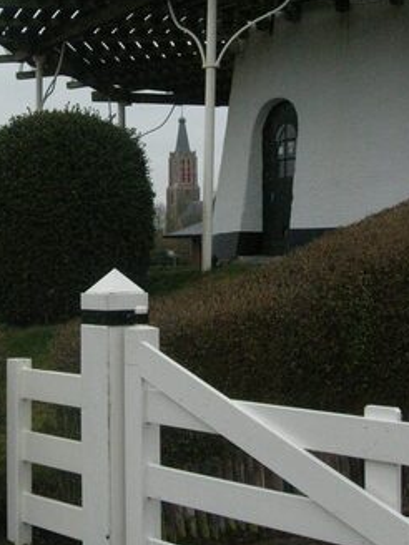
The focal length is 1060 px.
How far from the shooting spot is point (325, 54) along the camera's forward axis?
53.1 ft

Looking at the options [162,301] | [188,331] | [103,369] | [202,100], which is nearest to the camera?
[103,369]

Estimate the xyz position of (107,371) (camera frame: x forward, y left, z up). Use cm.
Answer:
(513, 47, -48)

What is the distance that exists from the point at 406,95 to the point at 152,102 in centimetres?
939

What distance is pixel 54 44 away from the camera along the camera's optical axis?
1796cm

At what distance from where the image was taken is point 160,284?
1590 cm

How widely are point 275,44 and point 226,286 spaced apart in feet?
35.0

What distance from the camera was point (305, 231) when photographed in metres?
16.0

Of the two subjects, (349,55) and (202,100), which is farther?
(202,100)

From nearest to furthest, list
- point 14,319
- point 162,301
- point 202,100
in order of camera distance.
1. point 162,301
2. point 14,319
3. point 202,100

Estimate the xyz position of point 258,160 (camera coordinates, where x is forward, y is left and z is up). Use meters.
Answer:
(17.71, -0.91, 1.89)

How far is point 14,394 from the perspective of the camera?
590 centimetres

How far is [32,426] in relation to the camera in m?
6.29

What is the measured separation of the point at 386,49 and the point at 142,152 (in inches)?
158

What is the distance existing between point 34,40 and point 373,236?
11864 mm

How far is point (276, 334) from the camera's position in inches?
254

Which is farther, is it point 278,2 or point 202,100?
point 202,100

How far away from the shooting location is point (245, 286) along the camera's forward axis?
6977 millimetres

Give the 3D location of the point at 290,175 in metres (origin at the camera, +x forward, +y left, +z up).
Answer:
(17.28, -1.40, 1.59)

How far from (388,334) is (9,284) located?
7.31 meters

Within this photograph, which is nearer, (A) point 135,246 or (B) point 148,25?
(A) point 135,246

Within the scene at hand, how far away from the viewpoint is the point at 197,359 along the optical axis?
6.10 metres

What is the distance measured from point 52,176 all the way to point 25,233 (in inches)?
31.5
